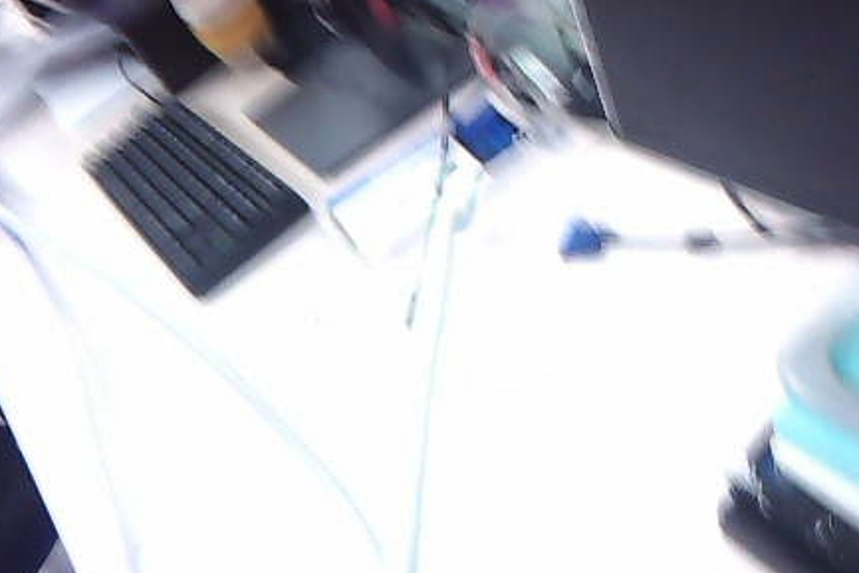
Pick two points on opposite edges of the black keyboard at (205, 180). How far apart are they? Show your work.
Physical size ~ 13.6 cm
Edges: (142, 233), (241, 151)
Size in the image = sqrt((241 - 142)**2 + (233 - 151)**2) = 129 px
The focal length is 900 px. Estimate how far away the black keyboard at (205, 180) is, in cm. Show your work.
Distance = focal length * physical size / size in the image = 900 * 13.6 / 129 = 94.9 cm
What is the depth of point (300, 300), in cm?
82.6
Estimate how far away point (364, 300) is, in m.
0.795
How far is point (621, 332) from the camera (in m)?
0.667
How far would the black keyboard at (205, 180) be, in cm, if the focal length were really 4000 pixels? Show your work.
Distance = focal length * physical size / size in the image = 4000 * 13.6 / 129 = 421.7 cm
